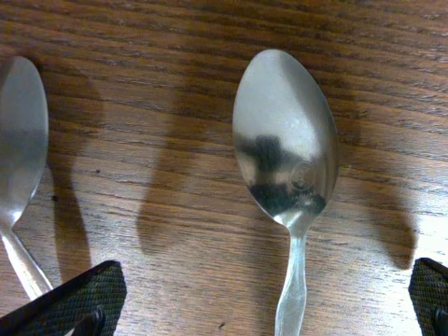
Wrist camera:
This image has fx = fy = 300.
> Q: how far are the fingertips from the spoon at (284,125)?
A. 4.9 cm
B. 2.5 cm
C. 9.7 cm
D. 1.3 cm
A
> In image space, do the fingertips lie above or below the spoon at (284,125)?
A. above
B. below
B
